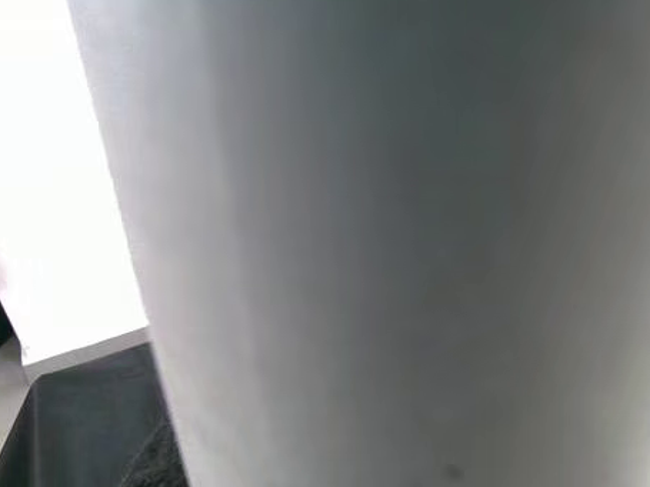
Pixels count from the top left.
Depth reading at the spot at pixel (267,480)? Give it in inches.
2.3
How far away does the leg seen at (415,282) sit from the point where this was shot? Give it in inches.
1.8
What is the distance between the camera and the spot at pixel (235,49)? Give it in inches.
1.9
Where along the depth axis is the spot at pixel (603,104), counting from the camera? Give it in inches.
1.9
